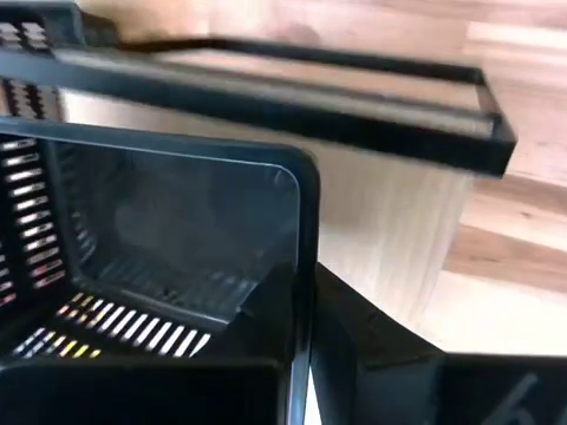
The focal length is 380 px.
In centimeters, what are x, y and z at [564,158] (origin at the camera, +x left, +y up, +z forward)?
(-17.8, 3.4, 25.0)

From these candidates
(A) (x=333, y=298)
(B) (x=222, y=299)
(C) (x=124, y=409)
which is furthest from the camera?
(B) (x=222, y=299)

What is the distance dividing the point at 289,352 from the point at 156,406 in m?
0.031

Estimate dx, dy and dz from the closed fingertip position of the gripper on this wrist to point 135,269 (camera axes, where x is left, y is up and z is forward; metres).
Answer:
(0.098, -0.016, 0.125)

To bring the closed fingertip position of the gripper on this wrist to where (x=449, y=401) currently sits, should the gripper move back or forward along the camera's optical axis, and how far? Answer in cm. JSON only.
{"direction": "back", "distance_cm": 7.3}

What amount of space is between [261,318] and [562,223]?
0.898 feet

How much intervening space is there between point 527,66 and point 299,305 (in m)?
0.236

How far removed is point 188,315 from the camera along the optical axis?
232 millimetres

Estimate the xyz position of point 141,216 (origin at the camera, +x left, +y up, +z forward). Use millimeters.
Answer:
(82, -2, 216)

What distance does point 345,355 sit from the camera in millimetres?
64

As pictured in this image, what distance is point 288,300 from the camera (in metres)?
0.079

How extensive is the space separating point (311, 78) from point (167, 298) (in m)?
0.188

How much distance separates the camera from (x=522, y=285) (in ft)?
0.956

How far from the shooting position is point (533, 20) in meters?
0.229

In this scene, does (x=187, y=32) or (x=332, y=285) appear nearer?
(x=332, y=285)

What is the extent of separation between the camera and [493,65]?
245 millimetres

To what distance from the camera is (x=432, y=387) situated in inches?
1.55

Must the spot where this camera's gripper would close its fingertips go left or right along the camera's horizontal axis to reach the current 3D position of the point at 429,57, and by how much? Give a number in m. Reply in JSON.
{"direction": "right", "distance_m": 0.091}

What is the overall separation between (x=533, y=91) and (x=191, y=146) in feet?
0.776

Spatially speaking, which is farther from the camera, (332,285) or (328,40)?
(328,40)

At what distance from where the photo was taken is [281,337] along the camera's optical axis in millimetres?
64

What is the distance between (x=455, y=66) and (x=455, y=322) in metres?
0.204

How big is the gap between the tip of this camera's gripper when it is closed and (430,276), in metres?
0.238

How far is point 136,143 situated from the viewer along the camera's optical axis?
0.101m

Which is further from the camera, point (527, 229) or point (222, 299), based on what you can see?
point (527, 229)

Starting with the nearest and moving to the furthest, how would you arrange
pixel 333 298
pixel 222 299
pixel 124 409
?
1. pixel 124 409
2. pixel 333 298
3. pixel 222 299

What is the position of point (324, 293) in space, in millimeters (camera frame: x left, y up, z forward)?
(-9, -17, 83)
